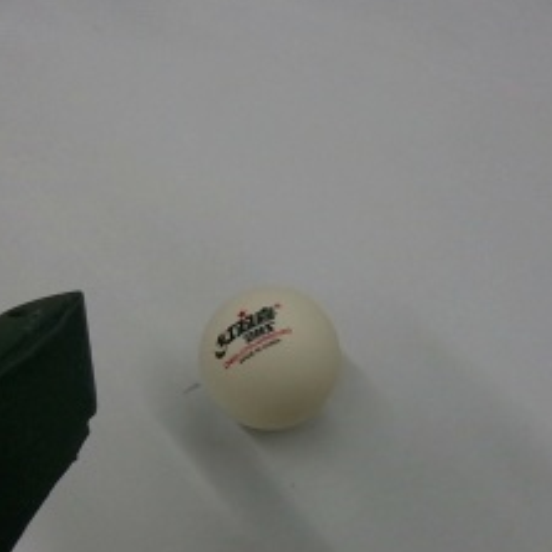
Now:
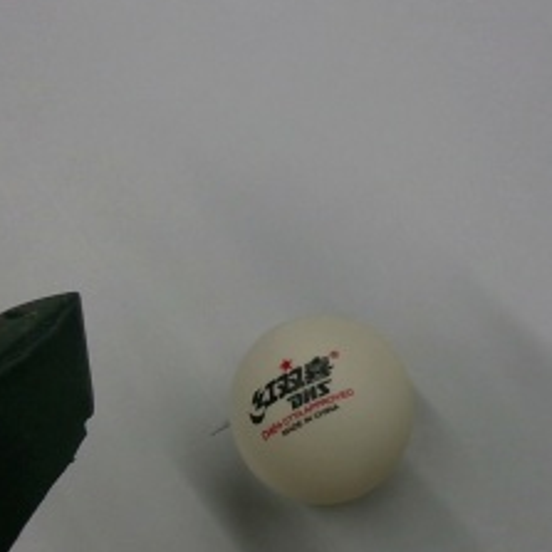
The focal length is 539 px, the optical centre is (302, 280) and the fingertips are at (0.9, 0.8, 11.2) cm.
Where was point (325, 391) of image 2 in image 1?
[270, 329]
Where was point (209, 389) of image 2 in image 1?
[182, 359]
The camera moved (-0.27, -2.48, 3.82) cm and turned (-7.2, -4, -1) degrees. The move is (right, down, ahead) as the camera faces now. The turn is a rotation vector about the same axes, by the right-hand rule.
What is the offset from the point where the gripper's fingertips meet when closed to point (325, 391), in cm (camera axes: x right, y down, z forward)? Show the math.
Same point in image 1: (270, 329)
Lens distortion: small
With the camera's turn undone = (270, 329) rotated by (7.2, 4, 1) degrees = (308, 261)
Shift in y = 261 - 391 = -130 px
Pixels from centre = 261 - 280 = -19 px
Depth = (focal length * move down - pixels from centre * move ahead) / shift = (539 * (-2.48) - (-19) * 3.82) / (-130) = (-1336.72 - (-72.58)) / (-130) = -1264.14 / (-130) = 9.7 cm
Right of the camera = (x - centre x) * depth / focal length = (325 - 302) * 9.7 / 539 = 0.4 cm
Down from the camera = (y - centre y) * depth / focal length = (391 - 280) * 9.7 / 539 = 2.0 cm
Offset = (right, down, depth) - fingertips = (0.4, 2.0, 9.7) - (0.9, 0.8, 11.2) = (-0.5, 1.2, -1.5) cm
Is that point where the fingertips would close? yes
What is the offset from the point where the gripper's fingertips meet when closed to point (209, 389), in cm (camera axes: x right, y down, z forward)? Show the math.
Same point in image 1: (182, 359)
Lens distortion: small
With the camera's turn undone = (182, 359) rotated by (7.2, 4, 1) degrees = (221, 288)
Shift in y = 288 - 389 = -101 px
Pixels from centre = 288 - 280 = 8 px
Depth = (focal length * move down - pixels from centre * move ahead) / shift = (539 * (-2.48) - 8 * 3.82) / (-101) = (-1336.72 - 30.56) / (-101) = -1367.28 / (-101) = 13.5 cm
Right of the camera = (x - centre x) * depth / focal length = (209 - 302) * 13.5 / 539 = -2.3 cm
Down from the camera = (y - centre y) * depth / focal length = (389 - 280) * 13.5 / 539 = 2.7 cm
Offset = (right, down, depth) - fingertips = (-2.3, 2.7, 13.5) - (0.9, 0.8, 11.2) = (-3.2, 1.9, 2.3) cm
Is that point where the fingertips would close? no
